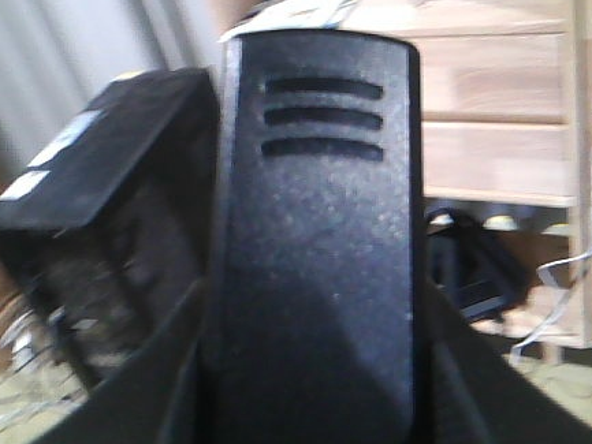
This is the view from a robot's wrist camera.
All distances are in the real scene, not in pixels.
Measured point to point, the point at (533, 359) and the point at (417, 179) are 1456mm apart.
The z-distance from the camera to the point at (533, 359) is 1451mm.
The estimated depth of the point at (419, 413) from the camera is 95mm.
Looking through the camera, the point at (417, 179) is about 108mm away.
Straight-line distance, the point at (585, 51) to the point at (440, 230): 522mm.
